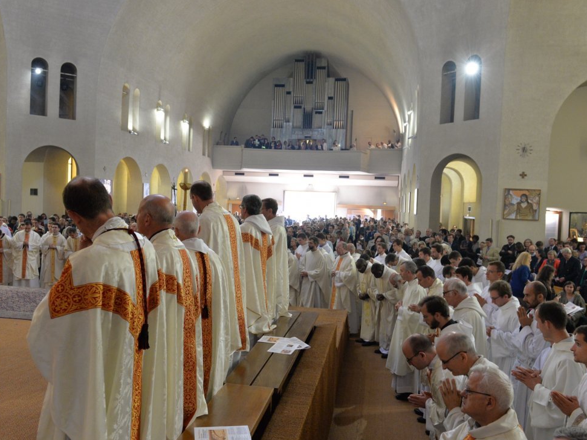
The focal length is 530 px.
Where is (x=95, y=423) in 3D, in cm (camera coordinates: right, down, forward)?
(-93, 96, 249)

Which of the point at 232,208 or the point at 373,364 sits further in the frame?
the point at 232,208

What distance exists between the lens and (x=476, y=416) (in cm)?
276

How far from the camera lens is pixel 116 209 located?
23511mm

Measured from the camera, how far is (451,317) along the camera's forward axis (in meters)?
5.31

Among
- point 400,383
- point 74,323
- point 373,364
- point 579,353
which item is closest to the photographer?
point 74,323

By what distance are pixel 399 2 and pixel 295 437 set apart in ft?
53.6

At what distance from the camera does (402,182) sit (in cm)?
2739

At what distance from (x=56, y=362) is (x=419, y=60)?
1777cm

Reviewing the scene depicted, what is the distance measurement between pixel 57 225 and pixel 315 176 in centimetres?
2350

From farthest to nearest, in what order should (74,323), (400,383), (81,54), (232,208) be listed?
(232,208), (81,54), (400,383), (74,323)

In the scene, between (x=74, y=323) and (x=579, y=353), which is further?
(x=579, y=353)

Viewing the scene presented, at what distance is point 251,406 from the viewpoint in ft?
12.2

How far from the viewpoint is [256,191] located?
117 ft

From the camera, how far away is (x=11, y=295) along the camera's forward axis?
8581mm

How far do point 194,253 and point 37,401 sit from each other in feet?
6.12

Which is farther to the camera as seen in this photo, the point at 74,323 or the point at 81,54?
the point at 81,54

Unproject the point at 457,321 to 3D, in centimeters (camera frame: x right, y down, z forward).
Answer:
(151, 93, 486)

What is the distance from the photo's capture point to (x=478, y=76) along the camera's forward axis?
16723 mm

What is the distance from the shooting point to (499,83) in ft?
50.3

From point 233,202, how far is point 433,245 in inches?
1032

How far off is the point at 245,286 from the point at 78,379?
291cm

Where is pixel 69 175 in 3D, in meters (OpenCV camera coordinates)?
(-9.12, -1.81, 21.62)
